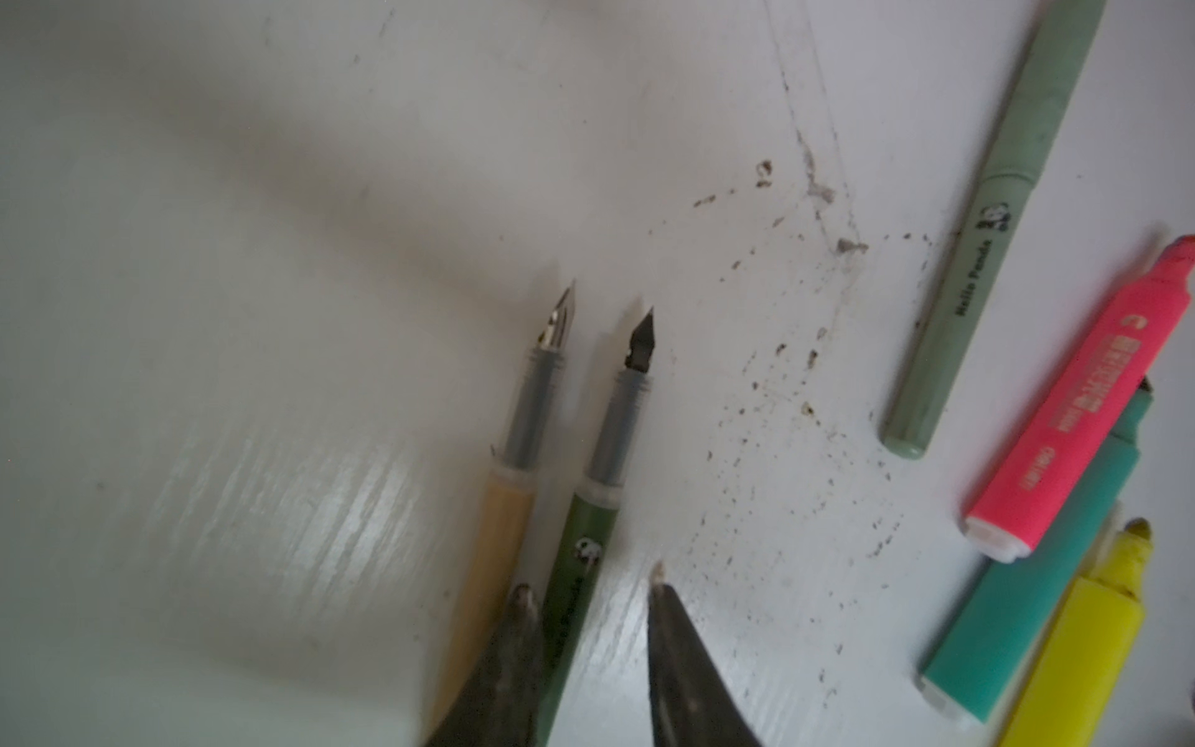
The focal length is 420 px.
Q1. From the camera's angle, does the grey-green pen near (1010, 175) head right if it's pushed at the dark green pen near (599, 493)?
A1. no

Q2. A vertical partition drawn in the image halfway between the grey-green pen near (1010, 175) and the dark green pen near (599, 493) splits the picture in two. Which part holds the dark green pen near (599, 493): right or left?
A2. left

